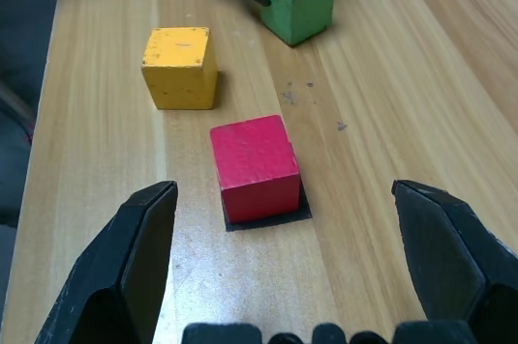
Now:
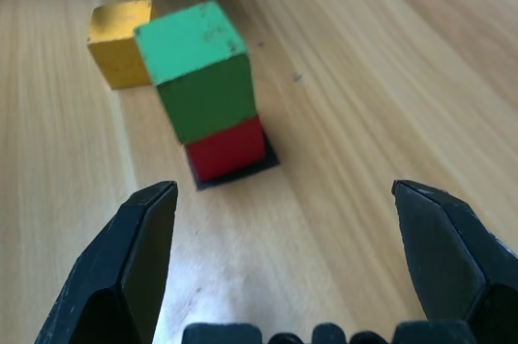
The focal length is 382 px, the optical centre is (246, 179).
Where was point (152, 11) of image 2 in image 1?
[208, 40]
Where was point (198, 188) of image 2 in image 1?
[227, 229]
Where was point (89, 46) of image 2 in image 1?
[142, 68]
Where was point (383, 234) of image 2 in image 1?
[405, 310]
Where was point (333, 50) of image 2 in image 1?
[382, 102]
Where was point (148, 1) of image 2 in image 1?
[206, 29]
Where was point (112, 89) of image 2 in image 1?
[158, 109]
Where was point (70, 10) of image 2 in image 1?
[128, 18]
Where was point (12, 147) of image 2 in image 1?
[56, 153]
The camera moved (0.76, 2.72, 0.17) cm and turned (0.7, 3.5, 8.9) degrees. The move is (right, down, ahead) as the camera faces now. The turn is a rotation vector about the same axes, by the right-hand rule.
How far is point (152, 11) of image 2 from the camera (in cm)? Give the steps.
In image 1: (208, 40)
Lens distortion: small
Corrected for the turn = (208, 40) rotated by (-0.7, -3.5, -8.9) degrees = (164, 53)
Parallax in y = 53 - 11 = 42 px
Pixels from centre = 53 - 179 = -126 px
Depth = (focal length * move down - pixels from centre * move ahead) / parallax = (382 * 2.72 - (-126) * 0.17) / 42 = (1039.04 - (-21.42)) / 42 = 1060.46 / 42 = 25.2 cm
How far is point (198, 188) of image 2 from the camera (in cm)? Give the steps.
In image 1: (227, 229)
Lens distortion: small
Corrected for the turn = (227, 229) rotated by (-0.7, -3.5, -8.9) degrees = (212, 238)
Parallax in y = 238 - 188 = 50 px
Pixels from centre = 238 - 179 = 59 px
Depth = (focal length * move down - pixels from centre * move ahead) / parallax = (382 * 2.72 - 59 * 0.17) / 50 = (1039.04 - 10.03) / 50 = 1029.01 / 50 = 20.6 cm
